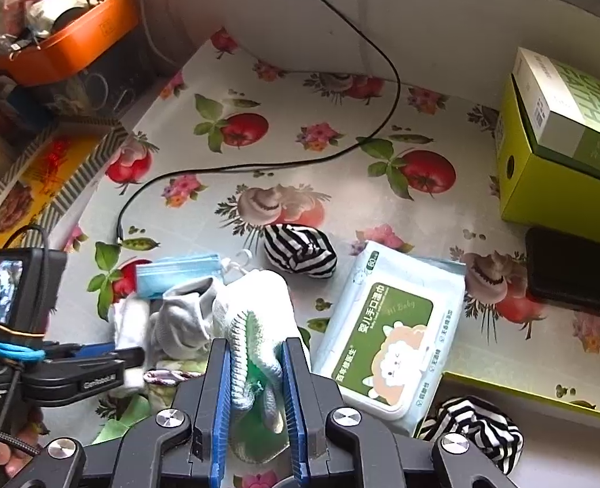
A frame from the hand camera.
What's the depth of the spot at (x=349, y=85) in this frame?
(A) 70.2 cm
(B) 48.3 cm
B
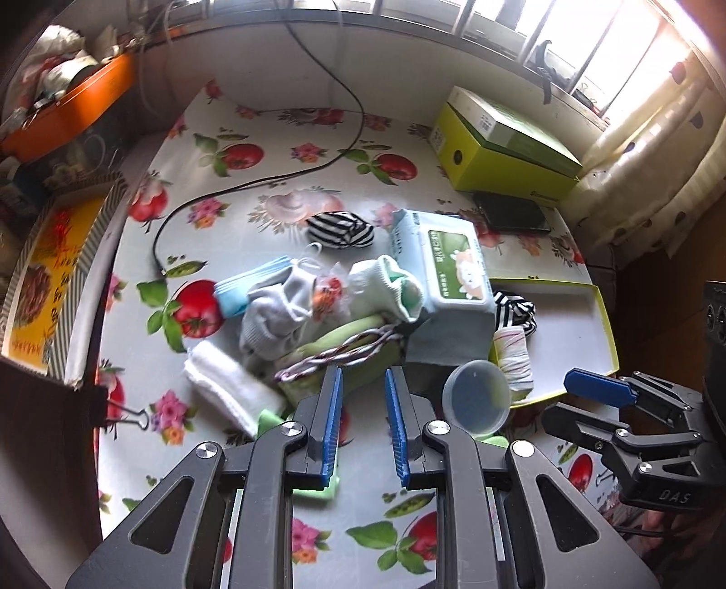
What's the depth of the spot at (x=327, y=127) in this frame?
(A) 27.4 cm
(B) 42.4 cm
B
